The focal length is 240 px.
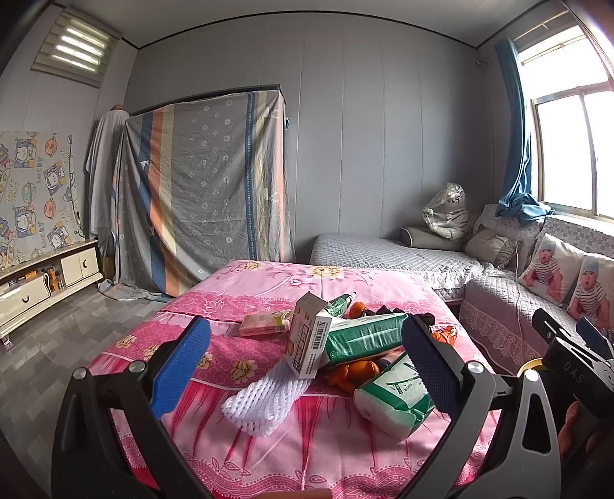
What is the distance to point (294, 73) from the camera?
5.985 ft

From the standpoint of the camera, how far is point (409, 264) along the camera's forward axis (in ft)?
4.446

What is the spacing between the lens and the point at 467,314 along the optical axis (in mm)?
1088

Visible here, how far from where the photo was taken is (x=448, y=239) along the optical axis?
1.837 m

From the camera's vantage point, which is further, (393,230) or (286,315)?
(393,230)

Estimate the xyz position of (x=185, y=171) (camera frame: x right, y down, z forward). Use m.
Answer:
(-0.932, -0.596, 1.573)

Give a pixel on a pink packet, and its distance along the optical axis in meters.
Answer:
(263, 324), 0.426 meters

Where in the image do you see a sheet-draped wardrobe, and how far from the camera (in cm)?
(203, 191), 160.5 cm

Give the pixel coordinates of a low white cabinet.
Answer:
[42, 284]

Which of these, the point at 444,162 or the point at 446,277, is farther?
the point at 444,162

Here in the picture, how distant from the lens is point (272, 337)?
431mm

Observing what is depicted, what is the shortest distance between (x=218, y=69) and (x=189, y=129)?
99.9 cm

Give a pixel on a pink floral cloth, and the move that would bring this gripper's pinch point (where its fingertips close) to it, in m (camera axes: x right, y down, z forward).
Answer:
(268, 284), offset (-0.113, 0.068, 0.552)

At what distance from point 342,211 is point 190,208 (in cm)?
131.8

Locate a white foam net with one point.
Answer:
(265, 399)

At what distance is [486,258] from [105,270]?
11.391 ft

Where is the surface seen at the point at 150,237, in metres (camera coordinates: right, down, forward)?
(-1.327, -0.098, 1.681)

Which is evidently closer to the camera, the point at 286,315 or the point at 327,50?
the point at 286,315

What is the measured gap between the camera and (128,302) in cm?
153.2

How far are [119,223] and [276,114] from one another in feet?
5.542

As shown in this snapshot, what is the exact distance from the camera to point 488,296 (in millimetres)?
945

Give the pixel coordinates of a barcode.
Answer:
(318,335)

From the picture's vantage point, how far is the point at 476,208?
1.912m
